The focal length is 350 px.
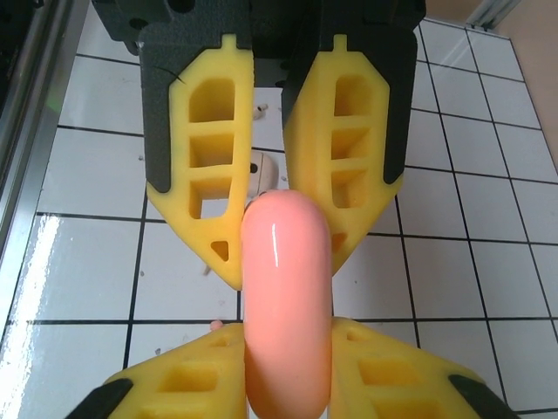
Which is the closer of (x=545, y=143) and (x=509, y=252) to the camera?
(x=509, y=252)

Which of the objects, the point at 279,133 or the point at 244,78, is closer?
the point at 244,78

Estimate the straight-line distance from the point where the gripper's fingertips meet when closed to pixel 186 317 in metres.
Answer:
0.261

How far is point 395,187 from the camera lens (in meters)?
0.096

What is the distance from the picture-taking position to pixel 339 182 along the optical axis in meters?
0.099

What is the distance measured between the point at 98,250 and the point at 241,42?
31.0 centimetres

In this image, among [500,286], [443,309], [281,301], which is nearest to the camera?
[281,301]

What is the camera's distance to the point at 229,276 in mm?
94

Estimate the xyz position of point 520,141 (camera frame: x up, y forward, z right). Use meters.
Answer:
(0.114, 0.544, 0.387)

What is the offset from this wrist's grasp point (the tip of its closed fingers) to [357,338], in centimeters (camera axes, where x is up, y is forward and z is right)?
(0.6, -1.4, 1.6)

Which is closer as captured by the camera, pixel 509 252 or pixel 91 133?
pixel 91 133

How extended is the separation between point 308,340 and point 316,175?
0.137ft

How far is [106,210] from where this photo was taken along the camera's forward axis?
13.61 inches

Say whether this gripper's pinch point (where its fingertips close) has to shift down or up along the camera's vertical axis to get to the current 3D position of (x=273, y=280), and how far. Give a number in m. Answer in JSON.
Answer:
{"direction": "up", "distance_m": 0.020}

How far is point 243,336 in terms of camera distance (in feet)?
0.263

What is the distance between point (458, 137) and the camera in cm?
51.1

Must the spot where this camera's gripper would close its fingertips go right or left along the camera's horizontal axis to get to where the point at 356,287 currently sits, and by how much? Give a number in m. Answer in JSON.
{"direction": "right", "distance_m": 0.084}

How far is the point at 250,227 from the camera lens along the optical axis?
0.264ft

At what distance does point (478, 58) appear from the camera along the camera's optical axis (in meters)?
0.595

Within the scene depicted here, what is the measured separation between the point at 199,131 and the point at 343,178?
0.135ft

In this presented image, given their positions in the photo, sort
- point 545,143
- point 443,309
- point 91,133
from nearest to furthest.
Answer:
1. point 91,133
2. point 443,309
3. point 545,143

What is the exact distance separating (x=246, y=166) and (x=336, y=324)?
1.79 inches

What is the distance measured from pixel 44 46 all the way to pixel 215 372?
1.532 ft

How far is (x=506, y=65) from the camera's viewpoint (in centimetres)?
60.9

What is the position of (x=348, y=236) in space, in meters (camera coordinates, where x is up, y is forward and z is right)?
(-0.007, 0.096, 0.019)

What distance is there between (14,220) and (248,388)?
1.135ft

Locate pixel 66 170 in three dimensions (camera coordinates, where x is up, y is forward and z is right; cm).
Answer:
(4.3, 35.0, -21.7)
